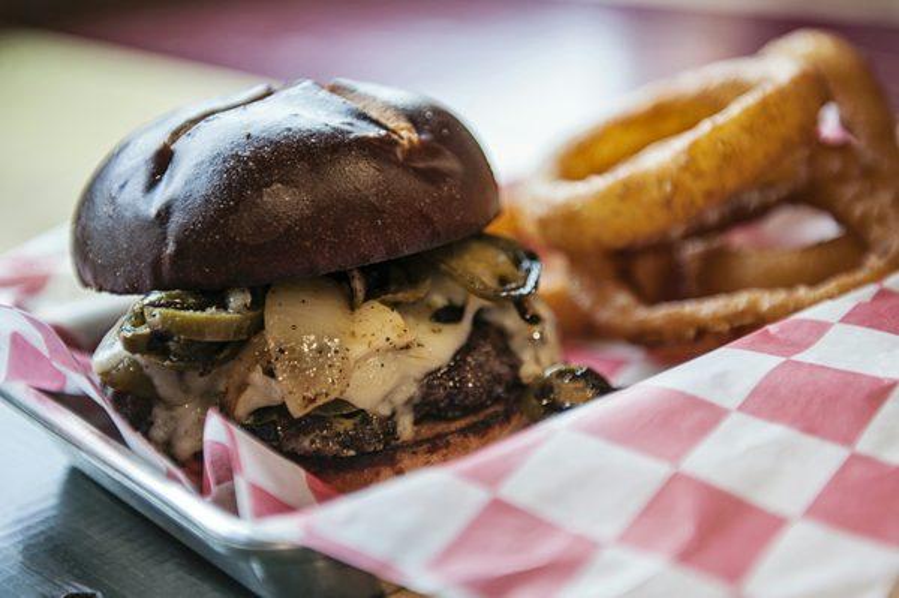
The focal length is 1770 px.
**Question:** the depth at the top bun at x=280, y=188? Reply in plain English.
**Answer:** The top bun at x=280, y=188 sits about 401 mm away.

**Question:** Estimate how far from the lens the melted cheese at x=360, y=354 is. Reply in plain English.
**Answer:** Estimated at 409 mm.

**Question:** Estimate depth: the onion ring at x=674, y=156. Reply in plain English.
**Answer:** Around 502 mm.

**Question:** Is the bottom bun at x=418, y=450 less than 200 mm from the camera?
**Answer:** no

